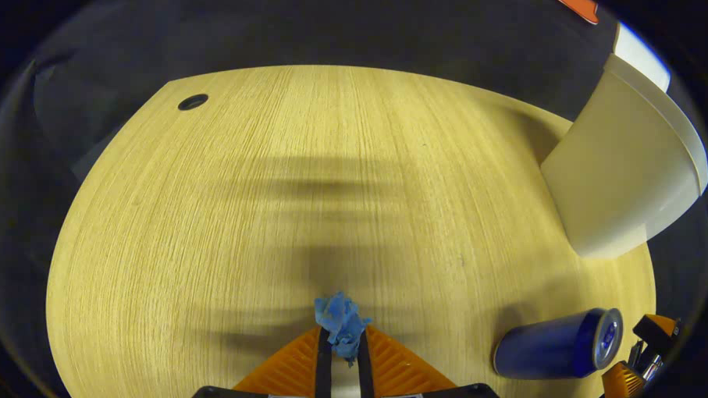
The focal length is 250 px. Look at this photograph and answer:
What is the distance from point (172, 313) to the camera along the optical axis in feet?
0.49

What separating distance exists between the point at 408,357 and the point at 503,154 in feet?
1.11

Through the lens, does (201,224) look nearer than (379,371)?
No

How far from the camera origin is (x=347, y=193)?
0.25 m

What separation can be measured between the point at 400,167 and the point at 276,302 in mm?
203

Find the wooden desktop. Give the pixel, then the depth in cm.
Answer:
[218, 232], 21.0 cm

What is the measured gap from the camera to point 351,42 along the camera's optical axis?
1.044ft

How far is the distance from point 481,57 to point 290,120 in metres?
0.36

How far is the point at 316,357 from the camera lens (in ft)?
0.30

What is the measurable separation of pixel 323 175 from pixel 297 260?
0.346 ft

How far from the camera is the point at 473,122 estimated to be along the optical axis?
1.130 ft

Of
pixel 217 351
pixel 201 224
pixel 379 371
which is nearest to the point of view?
pixel 379 371

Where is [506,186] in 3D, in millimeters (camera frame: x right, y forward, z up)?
(200, 280, 22)

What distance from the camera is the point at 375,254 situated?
21.2 cm

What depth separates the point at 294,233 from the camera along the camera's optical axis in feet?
0.71

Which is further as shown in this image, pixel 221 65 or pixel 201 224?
pixel 221 65

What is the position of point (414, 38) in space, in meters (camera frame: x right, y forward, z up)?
(0.097, 0.305, 0.290)

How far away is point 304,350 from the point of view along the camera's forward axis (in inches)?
3.83
